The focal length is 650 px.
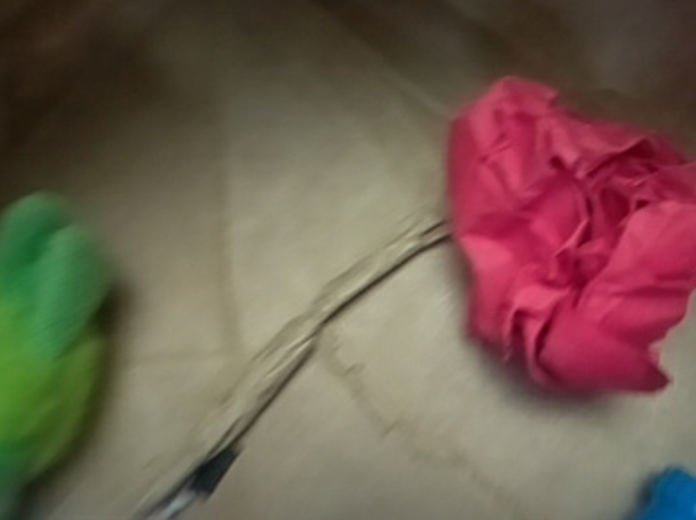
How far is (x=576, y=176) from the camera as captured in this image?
0.107 meters

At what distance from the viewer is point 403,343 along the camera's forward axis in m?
0.143

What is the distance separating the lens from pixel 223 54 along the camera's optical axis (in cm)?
16.6

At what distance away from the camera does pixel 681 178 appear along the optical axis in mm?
113

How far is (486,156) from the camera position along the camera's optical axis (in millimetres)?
112

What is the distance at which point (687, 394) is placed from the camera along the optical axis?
0.131 metres

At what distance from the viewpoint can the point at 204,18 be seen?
0.169 m

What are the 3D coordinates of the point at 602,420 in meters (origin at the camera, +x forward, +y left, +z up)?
(0.133, -0.055, -0.034)

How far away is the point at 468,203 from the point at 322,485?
68 mm

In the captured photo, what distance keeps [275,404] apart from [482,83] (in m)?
0.086

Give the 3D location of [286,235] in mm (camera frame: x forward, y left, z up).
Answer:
(152, 14, 6)

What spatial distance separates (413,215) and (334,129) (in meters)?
0.028

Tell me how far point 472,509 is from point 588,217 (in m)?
0.067

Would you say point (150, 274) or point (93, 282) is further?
point (150, 274)

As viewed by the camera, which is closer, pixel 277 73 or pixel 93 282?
pixel 93 282

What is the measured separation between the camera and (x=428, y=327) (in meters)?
0.143

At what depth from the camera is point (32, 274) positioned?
124 mm

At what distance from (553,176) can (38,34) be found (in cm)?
12.9

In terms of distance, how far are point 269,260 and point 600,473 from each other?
3.43 inches

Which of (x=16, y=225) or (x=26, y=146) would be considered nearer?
(x=16, y=225)

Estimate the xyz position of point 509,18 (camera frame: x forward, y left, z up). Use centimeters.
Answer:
(14.5, -3.5, 5.3)
